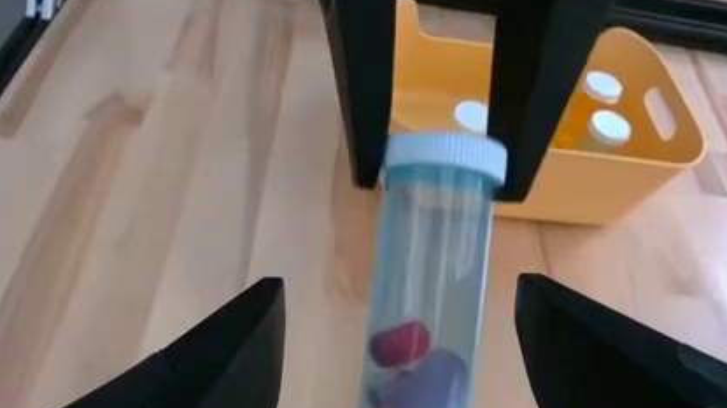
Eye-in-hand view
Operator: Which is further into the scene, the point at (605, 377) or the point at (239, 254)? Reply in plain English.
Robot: Of the point at (605, 377) and the point at (239, 254), the one with the larger depth is the point at (239, 254).
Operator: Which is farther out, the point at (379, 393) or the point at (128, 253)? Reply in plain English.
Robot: For the point at (379, 393) versus the point at (128, 253), the deeper object is the point at (128, 253).
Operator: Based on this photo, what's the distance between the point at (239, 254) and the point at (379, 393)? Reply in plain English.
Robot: A string stretched from the point at (239, 254) to the point at (379, 393) would measure 24.1 cm.
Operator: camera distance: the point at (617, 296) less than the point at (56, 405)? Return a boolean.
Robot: false
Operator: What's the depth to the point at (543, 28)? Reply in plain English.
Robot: The point at (543, 28) is at a depth of 10.7 cm.
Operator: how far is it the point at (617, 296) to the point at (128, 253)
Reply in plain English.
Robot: The 3D distance between the point at (617, 296) and the point at (128, 253) comes to 29.4 cm.
